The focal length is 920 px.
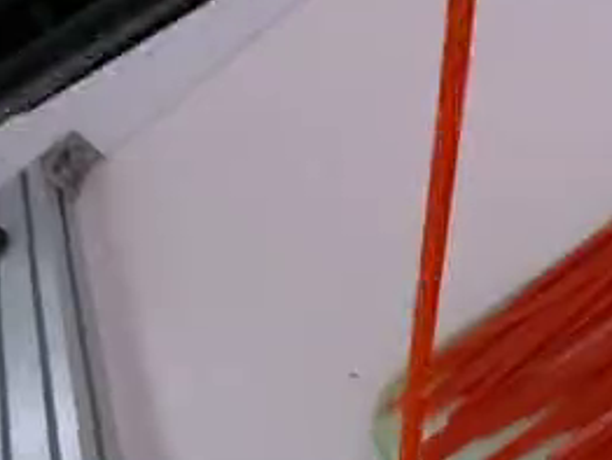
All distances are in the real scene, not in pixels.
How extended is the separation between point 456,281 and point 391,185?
4.05 inches

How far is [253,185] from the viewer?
69.9cm

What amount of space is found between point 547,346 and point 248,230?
0.873ft

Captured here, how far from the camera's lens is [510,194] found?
0.549 m

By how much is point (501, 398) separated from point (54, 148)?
0.500 meters

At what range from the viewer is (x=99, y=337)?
2.302 ft

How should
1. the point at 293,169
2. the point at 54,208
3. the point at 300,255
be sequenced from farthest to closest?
the point at 54,208 > the point at 293,169 > the point at 300,255

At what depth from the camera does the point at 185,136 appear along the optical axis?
30.98 inches

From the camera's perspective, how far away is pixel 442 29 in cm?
67.4

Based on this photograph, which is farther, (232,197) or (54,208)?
(54,208)

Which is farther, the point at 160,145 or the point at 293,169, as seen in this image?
the point at 160,145

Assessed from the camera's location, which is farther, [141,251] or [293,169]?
[141,251]

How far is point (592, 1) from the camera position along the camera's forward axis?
59.9cm

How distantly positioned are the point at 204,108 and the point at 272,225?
0.179 meters

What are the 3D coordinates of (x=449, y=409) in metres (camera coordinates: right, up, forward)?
(0.078, -0.097, 0.493)

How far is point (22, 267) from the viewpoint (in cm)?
75.2

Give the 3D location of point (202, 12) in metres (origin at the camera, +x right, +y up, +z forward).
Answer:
(-0.086, 0.183, 0.782)

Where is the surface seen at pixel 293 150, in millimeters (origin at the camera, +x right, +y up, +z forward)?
(-8, 60, 696)

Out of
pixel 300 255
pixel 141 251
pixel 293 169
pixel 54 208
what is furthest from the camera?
pixel 54 208

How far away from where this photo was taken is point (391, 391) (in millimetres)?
521

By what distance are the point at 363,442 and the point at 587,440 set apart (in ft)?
0.434

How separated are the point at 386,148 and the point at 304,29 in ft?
0.612

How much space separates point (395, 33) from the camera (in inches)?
27.63
